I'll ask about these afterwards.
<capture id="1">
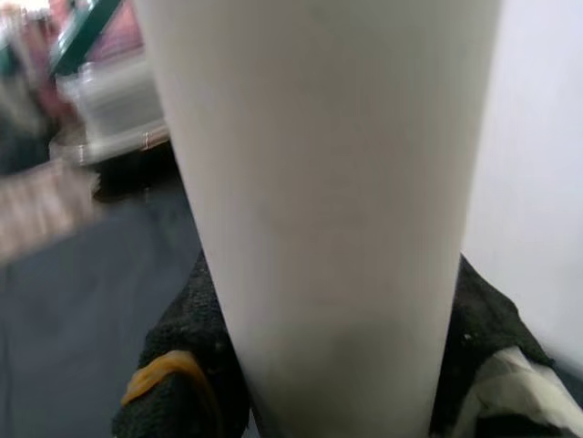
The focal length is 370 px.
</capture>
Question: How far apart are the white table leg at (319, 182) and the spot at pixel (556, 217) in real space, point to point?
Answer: About 28.2 centimetres apart.

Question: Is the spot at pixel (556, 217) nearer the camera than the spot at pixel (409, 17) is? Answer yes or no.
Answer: No.

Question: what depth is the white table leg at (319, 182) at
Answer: About 5.2 centimetres.

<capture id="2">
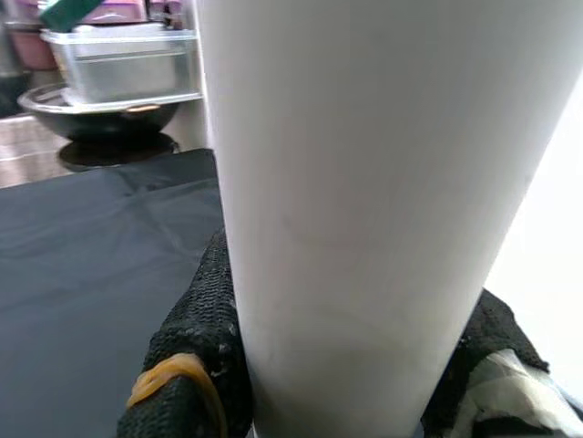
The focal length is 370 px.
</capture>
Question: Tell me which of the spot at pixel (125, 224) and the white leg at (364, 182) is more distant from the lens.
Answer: That would be the spot at pixel (125, 224).

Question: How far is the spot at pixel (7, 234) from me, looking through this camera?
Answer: Its depth is about 49.0 centimetres.

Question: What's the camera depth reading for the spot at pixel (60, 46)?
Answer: About 72.3 centimetres from the camera.

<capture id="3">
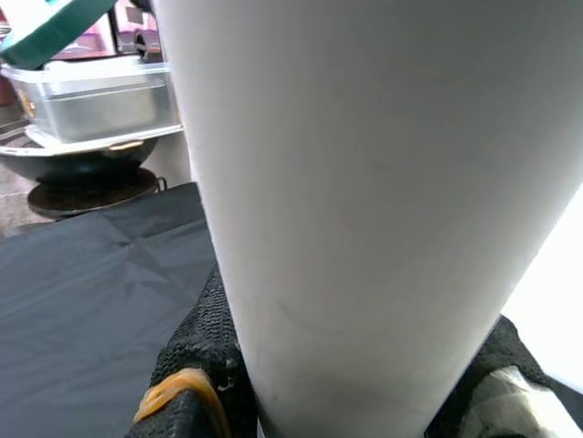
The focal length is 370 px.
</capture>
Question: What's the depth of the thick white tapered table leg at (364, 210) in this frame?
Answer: Around 5.1 centimetres.

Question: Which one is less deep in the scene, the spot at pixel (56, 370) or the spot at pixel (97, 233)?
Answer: The spot at pixel (56, 370) is closest.

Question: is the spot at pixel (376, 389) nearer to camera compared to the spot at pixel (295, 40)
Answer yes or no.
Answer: No.

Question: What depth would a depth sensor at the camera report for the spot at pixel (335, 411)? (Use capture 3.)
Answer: About 6.6 centimetres.

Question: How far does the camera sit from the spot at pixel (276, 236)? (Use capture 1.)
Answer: About 5.6 centimetres from the camera.

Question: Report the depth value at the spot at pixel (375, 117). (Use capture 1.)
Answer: The spot at pixel (375, 117) sits about 4.8 centimetres away.

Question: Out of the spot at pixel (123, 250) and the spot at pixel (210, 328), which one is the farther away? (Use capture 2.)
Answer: The spot at pixel (123, 250) sits farther back.

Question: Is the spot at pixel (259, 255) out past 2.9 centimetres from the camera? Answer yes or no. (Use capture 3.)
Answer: Yes.

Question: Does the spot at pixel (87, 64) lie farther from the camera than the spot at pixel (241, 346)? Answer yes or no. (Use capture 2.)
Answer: Yes.

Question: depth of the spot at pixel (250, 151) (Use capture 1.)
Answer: 5.1 centimetres.

